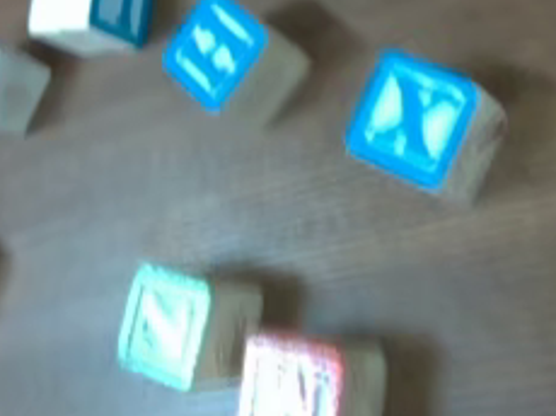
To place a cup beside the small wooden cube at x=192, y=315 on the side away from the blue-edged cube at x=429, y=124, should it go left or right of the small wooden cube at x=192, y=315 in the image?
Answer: left
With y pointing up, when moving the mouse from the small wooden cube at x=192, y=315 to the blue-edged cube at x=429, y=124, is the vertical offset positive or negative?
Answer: positive
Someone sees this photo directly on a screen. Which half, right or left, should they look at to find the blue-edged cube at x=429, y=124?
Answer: right
